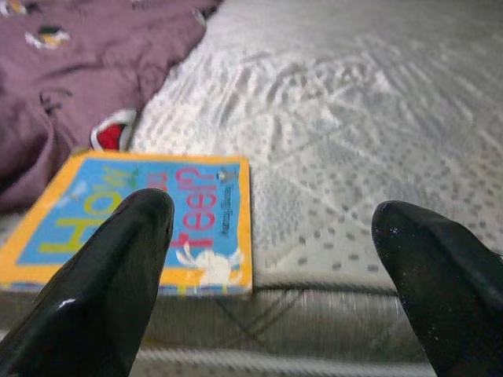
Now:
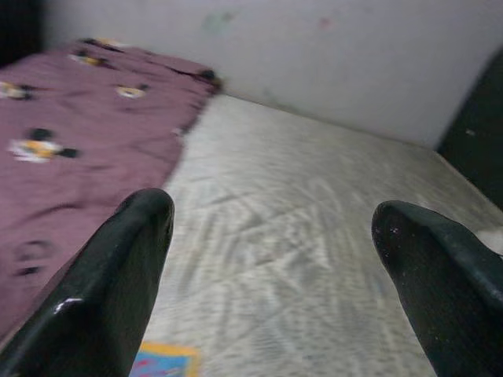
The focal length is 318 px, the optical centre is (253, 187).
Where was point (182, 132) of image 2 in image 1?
[203, 17]
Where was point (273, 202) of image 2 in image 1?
[316, 53]
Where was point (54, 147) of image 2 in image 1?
[65, 36]
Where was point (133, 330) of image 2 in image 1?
on the gripper
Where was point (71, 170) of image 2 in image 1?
[86, 47]
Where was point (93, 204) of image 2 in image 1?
[113, 67]
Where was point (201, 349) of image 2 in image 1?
[254, 161]
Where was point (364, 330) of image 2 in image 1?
[455, 135]
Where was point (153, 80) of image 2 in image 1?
out of view
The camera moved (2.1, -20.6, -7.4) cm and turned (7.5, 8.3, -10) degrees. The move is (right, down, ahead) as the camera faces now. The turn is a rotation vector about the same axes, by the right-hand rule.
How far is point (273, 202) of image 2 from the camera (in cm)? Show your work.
Match in image 1: (316, 53)
Lens distortion: small
Corrected for the turn = (316, 53) rotated by (-7.5, -8.3, 10) degrees = (285, 110)
Disparity in y = 110 − 202 = -92 px
Pixels from centre = 110 − 187 = -77 px
Depth = (focal length × move down − pixels from centre × move ahead) / disparity = (318 × (-20.6) − (-77) × (-7.4)) / (-92) = (-6550.8 − 569.8) / (-92) = -7120.6 / (-92) = 77.4 cm
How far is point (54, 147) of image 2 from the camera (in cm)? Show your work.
Match in image 1: (65, 36)
Lens distortion: small
Corrected for the turn = (65, 36) rotated by (-7.5, -8.3, 10) degrees = (39, 38)
Disparity in y = 38 − 147 = -109 px
Pixels from centre = 38 − 187 = -149 px
Depth = (focal length × move down − pixels from centre × move ahead) / disparity = (318 × (-20.6) − (-149) × (-7.4)) / (-109) = (-6550.8 − 1102.6) / (-109) = -7653.4 / (-109) = 70.2 cm
